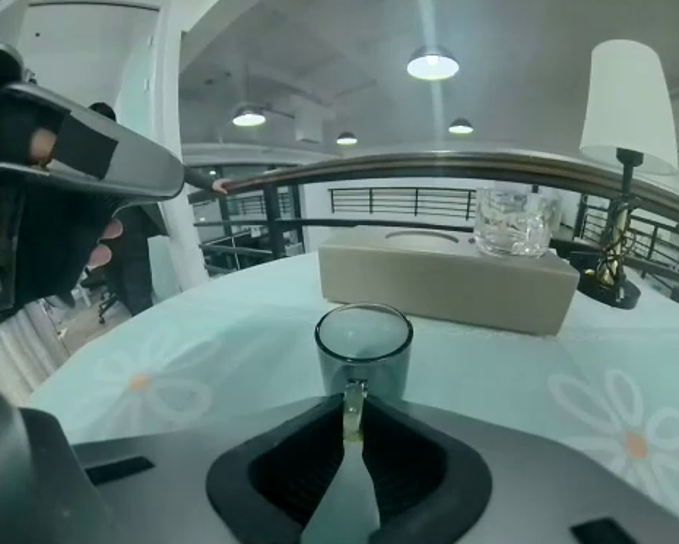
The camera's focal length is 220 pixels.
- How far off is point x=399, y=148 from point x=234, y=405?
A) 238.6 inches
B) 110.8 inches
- A
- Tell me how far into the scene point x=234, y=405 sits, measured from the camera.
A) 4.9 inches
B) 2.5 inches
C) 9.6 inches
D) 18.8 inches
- A
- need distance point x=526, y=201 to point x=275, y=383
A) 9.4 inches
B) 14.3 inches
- A
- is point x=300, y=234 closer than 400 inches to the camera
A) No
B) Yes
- B
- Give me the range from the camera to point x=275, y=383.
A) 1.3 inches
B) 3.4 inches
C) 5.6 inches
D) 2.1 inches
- C
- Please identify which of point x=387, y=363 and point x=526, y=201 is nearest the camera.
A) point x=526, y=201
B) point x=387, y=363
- B
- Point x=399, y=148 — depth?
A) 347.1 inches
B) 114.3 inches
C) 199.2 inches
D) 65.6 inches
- C
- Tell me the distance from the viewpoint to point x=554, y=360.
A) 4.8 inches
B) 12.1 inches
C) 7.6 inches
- A
